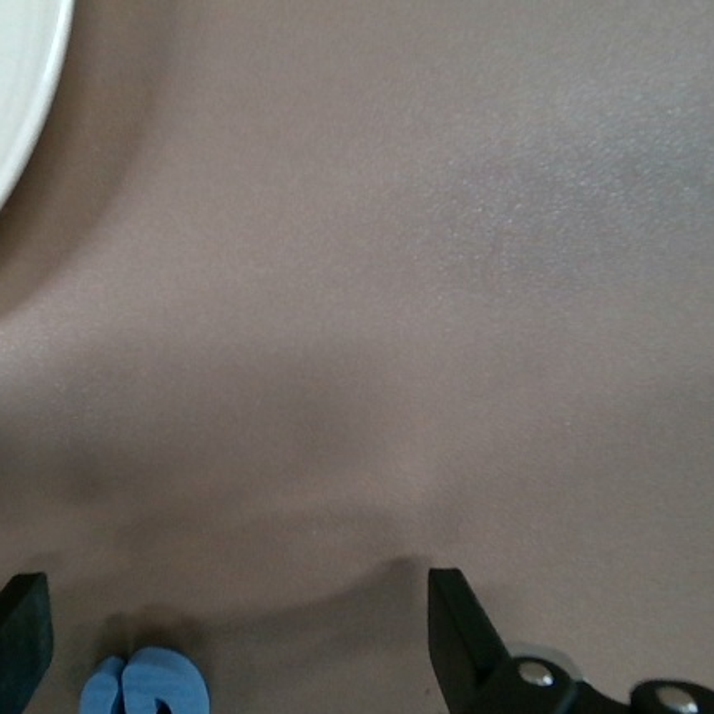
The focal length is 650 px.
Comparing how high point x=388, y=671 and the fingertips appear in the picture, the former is lower.
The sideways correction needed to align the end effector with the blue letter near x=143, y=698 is 0.9 inches to the left.
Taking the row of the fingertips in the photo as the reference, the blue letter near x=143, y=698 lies below it.
